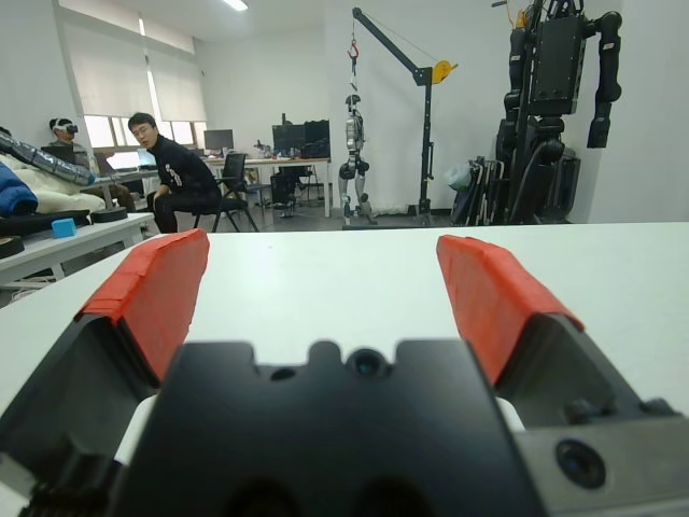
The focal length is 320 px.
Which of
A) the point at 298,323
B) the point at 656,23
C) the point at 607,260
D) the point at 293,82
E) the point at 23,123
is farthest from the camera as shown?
the point at 293,82

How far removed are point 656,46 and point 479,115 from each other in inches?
48.11

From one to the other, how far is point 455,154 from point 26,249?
3.092m

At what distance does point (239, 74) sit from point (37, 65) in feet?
7.179

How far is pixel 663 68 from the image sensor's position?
5.445 ft

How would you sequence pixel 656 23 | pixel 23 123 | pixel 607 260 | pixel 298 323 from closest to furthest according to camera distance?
1. pixel 298 323
2. pixel 607 260
3. pixel 656 23
4. pixel 23 123

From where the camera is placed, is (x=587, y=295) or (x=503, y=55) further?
(x=503, y=55)

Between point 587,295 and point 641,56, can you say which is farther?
point 641,56

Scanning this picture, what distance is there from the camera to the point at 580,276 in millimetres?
397

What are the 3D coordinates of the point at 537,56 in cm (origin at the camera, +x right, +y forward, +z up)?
(89.1, 133.2, 89.3)

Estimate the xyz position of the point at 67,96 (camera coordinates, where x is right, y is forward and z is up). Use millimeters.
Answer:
(-2227, 2758, 1510)

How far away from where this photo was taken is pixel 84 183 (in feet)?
3.183

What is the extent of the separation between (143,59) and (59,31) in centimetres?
93.0

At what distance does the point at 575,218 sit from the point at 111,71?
433.4cm

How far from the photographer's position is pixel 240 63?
4059 mm

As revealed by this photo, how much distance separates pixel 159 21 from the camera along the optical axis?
3714mm

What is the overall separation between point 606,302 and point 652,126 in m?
2.289

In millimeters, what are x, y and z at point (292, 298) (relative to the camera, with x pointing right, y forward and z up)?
(-38, 389, -34)

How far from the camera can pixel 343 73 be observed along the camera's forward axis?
2967 millimetres

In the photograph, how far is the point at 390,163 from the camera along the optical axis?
316.3cm

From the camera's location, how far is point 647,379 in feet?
0.759

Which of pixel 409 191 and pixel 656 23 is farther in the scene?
pixel 409 191

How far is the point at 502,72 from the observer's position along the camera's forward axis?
103.08 inches
